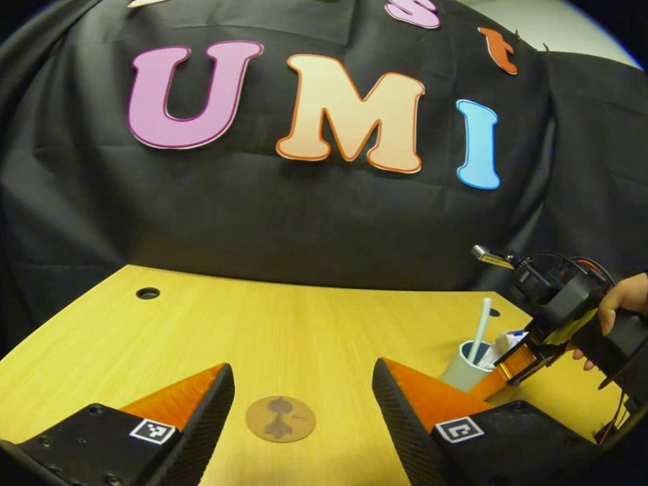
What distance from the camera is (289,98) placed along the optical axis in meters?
0.50

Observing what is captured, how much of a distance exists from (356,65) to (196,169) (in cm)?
46.1

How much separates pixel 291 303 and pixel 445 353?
1.100ft

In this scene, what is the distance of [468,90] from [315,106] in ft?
1.55

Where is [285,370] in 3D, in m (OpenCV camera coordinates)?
(-0.050, 0.201, 0.335)

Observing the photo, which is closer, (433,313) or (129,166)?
(129,166)

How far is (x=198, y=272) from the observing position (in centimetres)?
59.2

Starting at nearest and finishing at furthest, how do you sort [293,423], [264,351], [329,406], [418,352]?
[293,423] < [329,406] < [264,351] < [418,352]

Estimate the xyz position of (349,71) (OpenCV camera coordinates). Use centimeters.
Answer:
(6.6, -45.1, 50.8)

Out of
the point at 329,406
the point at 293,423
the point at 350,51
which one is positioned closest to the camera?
the point at 293,423

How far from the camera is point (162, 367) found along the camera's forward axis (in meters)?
0.28

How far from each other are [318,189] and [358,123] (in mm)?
197

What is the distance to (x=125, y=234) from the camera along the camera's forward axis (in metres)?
0.51

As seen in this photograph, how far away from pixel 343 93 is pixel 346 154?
164mm

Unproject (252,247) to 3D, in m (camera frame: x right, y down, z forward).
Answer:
(-0.164, 0.011, 0.602)

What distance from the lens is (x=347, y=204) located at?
24.22 inches

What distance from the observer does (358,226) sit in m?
0.64

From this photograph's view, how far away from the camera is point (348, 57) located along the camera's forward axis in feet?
1.64

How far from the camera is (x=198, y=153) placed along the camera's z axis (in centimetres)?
49.0

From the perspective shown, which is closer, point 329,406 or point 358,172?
point 329,406

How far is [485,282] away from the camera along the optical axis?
0.81 m

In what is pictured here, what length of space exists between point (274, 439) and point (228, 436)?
4.8cm

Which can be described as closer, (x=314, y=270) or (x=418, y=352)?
(x=418, y=352)
